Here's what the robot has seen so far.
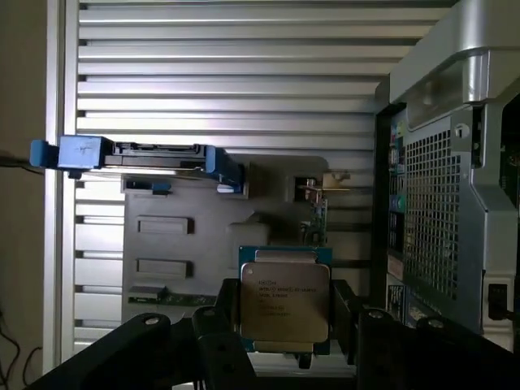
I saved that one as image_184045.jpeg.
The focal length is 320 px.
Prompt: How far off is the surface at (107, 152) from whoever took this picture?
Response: 0.197 m

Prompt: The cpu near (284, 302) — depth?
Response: 0.135 m

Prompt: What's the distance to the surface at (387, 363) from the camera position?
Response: 0.076 m

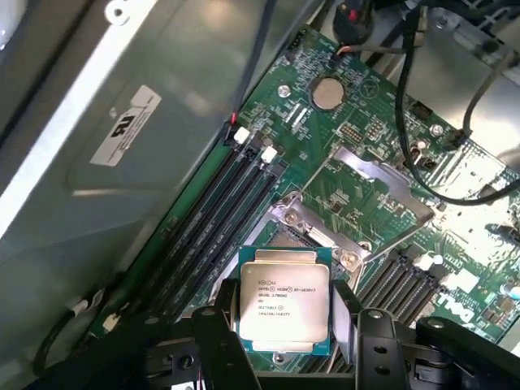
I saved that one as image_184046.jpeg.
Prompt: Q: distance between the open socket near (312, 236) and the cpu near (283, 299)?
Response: 0.072 m

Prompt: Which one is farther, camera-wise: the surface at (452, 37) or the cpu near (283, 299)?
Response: the surface at (452, 37)

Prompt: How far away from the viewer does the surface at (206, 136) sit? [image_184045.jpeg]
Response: 0.351 m

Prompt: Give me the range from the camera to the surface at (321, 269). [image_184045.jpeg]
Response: 0.136 m

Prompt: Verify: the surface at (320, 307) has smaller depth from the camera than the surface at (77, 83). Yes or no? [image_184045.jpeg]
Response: yes

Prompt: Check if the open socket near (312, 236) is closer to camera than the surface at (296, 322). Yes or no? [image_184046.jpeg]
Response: no

